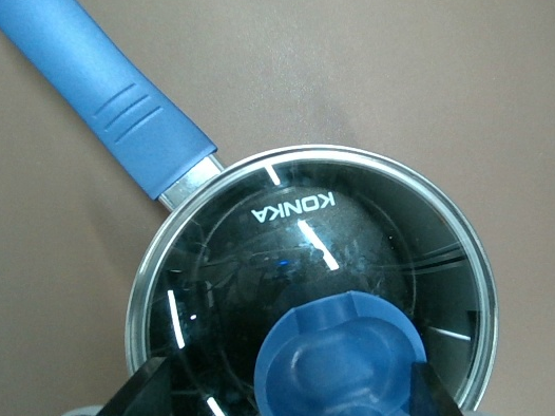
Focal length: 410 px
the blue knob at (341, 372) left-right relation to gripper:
right
